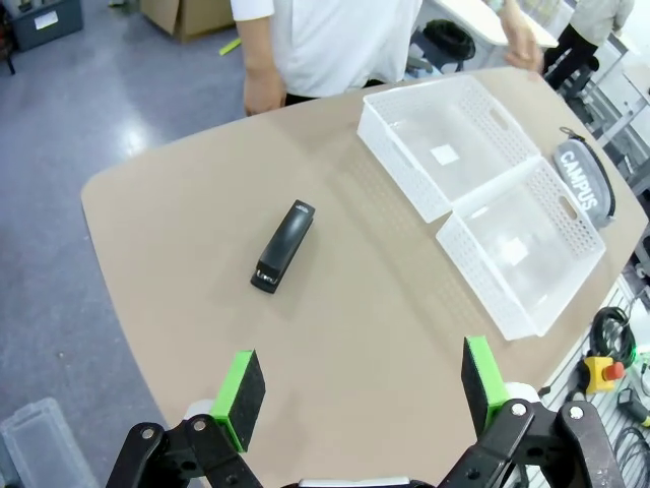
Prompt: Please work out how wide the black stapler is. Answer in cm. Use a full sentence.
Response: The width across the black stapler works out to 3.0 centimetres.

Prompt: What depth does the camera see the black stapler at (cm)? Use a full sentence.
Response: In this image, the depth of the black stapler is roughly 40.4 centimetres.

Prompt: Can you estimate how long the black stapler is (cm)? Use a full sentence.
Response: Taking its longest dimension, the black stapler measures about 11.9 centimetres.

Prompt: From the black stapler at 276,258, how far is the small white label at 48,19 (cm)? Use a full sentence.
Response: In the real scene, the black stapler at 276,258 and the small white label at 48,19 are separated by 258.3 centimetres, point to point.

